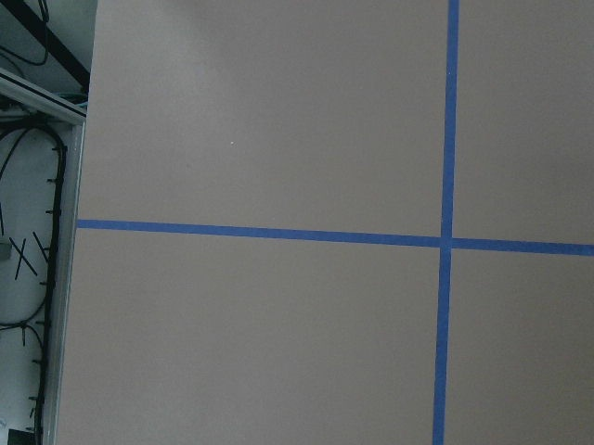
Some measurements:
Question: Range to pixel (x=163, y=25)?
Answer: Around 47.8 cm.

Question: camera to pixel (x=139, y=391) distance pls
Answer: Around 44.9 cm.

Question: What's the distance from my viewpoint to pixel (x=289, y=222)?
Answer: Around 43.1 cm.

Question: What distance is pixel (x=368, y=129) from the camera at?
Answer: Around 42.3 cm.

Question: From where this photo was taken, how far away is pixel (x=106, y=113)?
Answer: Around 48.3 cm.

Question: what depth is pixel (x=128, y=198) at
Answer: Around 46.9 cm.

